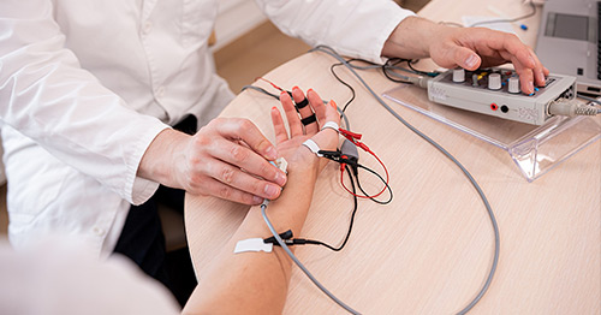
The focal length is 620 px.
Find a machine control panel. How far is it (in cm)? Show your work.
Position in the image: (499, 94)
Opposite edges: (428, 88), (573, 97)
Apparent span = √((573 - 428)² + (97 - 88)²) = 145 px
Physical span ≈ 19.0 cm
Depth = focal length × physical span / apparent span = 620 × 19.0 / 145 = 81.2 cm
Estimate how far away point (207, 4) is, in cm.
101.1
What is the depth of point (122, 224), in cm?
90.0
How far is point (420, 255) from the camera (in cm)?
68.1
